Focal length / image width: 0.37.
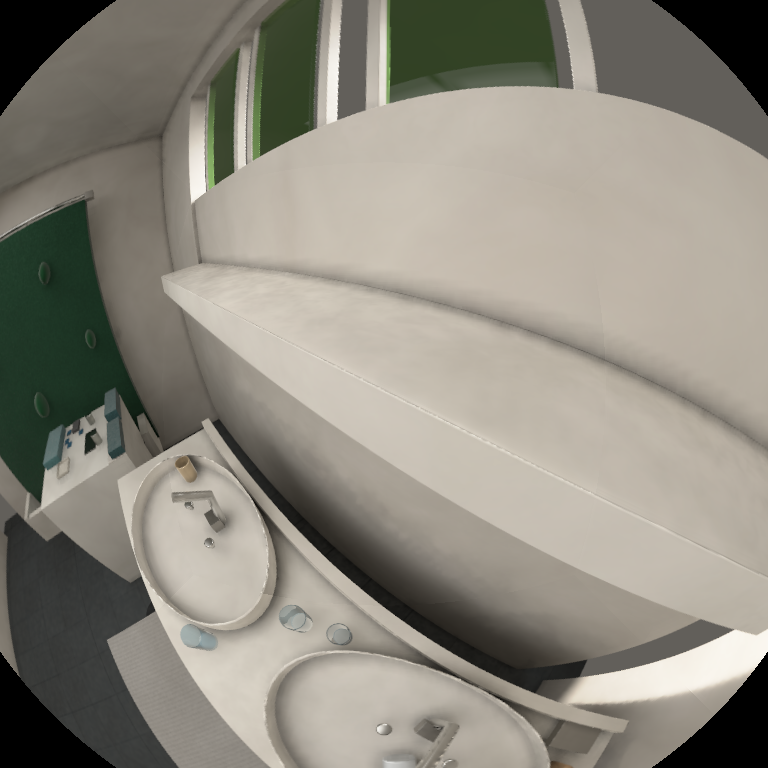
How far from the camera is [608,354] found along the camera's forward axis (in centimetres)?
26.0

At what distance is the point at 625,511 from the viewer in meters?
0.112

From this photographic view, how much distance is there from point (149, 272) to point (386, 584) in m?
2.573

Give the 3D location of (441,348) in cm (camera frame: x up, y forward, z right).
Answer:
(3.5, 27.5, 5.7)

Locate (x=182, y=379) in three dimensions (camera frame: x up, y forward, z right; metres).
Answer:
(0.039, 2.008, -1.740)

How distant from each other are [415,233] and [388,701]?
94.8 centimetres

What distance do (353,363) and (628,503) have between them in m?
0.239

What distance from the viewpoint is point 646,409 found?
0.617 feet

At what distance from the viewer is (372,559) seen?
1.114 metres

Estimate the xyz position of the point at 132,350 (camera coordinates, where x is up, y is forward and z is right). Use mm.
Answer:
(260, 1563, -1949)

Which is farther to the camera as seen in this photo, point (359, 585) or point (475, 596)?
point (359, 585)

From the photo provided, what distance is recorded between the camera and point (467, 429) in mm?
178

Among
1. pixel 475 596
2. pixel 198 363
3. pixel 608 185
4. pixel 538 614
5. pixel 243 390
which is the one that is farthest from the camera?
pixel 198 363

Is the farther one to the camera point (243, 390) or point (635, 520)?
point (243, 390)

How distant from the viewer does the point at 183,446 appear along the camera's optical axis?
1016 millimetres

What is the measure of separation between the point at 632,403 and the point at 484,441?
17.8cm

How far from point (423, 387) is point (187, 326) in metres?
2.356

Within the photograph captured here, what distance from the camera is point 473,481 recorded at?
19.0 centimetres

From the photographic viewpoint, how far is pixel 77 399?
1.133m

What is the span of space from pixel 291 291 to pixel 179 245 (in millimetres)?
1514

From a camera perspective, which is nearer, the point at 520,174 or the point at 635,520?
the point at 635,520

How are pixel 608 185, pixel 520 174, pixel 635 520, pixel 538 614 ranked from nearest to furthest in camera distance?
1. pixel 635 520
2. pixel 608 185
3. pixel 520 174
4. pixel 538 614

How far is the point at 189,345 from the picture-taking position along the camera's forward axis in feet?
6.446
